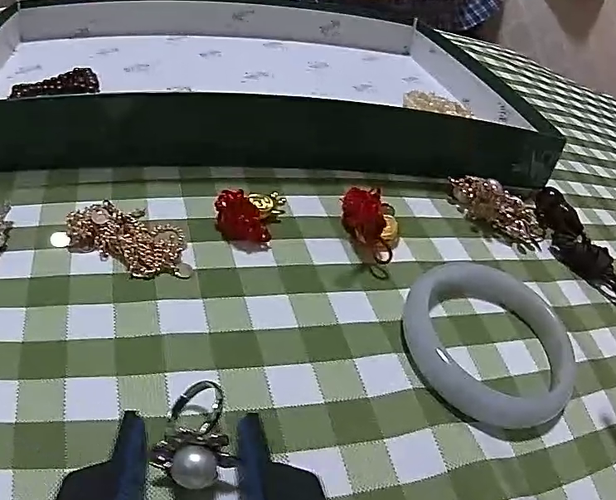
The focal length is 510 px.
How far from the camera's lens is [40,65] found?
293 millimetres

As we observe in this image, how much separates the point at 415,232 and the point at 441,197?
1.55 inches

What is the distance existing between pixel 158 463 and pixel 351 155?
16.8cm

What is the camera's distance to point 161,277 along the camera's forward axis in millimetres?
167

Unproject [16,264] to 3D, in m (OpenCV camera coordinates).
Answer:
(-0.100, 0.003, 0.157)

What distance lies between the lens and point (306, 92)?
12.26 inches

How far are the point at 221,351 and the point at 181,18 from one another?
30.7 centimetres

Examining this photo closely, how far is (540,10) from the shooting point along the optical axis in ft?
5.023

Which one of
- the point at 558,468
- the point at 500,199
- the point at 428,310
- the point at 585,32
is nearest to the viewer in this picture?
the point at 558,468

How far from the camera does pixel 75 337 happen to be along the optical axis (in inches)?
5.50

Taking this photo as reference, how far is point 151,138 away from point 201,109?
2.5 centimetres

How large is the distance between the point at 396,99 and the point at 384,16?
0.122m

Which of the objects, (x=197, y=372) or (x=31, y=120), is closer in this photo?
(x=197, y=372)

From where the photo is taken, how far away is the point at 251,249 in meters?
0.187

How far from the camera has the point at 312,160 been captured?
0.775 ft

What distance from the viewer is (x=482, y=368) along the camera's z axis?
0.165 meters

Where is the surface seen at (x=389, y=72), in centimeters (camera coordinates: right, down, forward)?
(6.7, -13.6, 37.7)

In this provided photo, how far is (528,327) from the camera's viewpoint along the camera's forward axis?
0.616ft

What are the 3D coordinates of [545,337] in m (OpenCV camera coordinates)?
(0.093, 0.030, 0.181)

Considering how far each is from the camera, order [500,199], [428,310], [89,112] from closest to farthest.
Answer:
[428,310]
[89,112]
[500,199]

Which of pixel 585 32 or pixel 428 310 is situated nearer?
pixel 428 310

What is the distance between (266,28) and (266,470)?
0.366 metres
